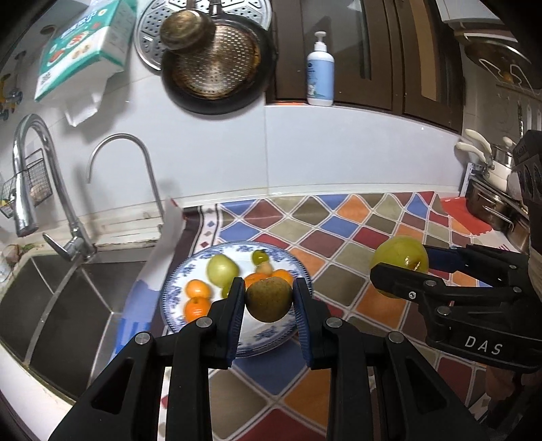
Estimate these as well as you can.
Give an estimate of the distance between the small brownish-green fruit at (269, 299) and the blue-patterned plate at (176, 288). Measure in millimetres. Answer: 236 millimetres
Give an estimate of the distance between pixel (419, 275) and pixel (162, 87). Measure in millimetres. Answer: 496 millimetres
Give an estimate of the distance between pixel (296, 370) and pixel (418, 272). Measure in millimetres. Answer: 168 millimetres
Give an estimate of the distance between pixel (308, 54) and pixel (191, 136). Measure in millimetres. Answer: 344 millimetres
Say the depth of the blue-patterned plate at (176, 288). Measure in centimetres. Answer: The blue-patterned plate at (176, 288) sits about 28.8 centimetres away.
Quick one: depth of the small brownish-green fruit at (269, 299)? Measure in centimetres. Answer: Its depth is about 10.6 centimetres.
